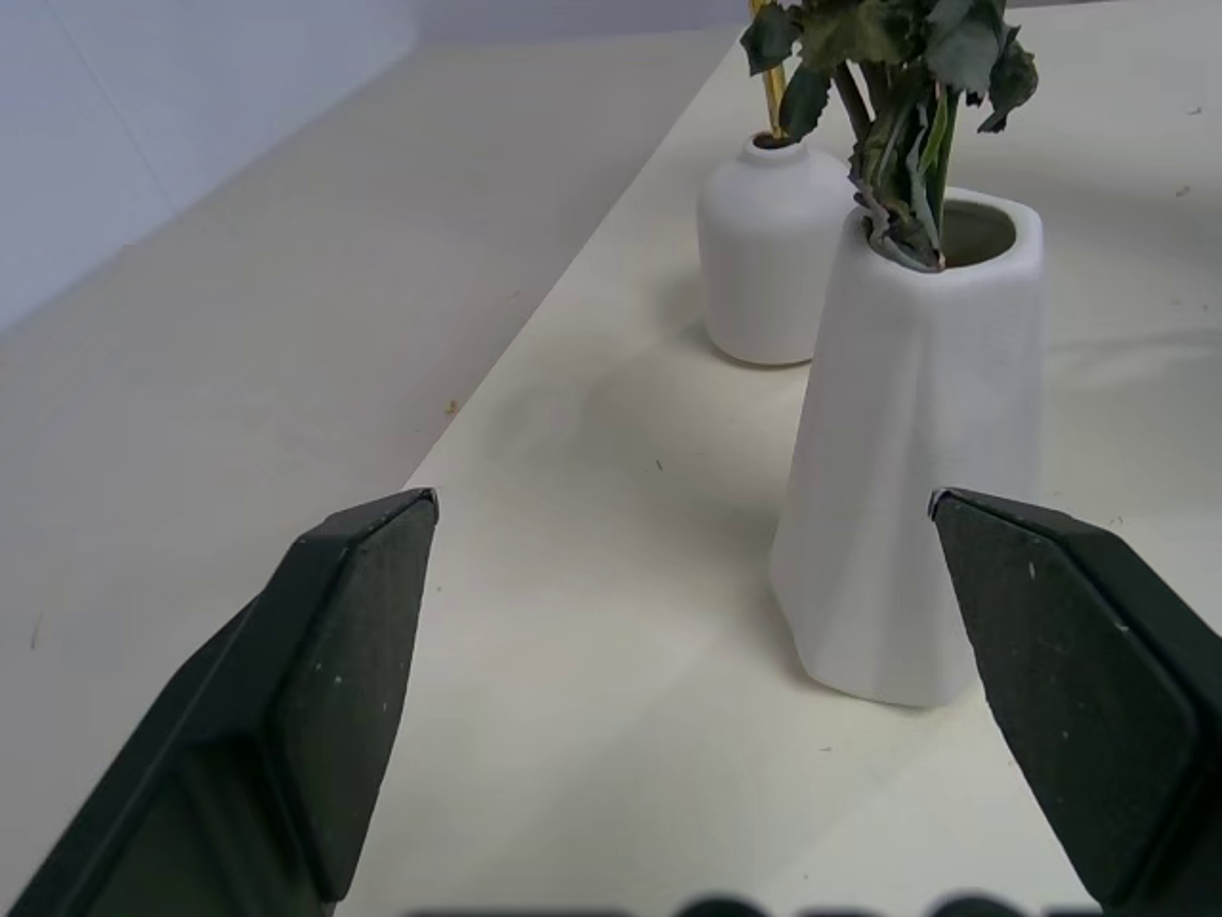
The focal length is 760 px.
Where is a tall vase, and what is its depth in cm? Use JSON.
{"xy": [927, 371], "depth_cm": 15.4}
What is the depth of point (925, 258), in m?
0.145
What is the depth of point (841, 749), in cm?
21.9
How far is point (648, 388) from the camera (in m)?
0.350
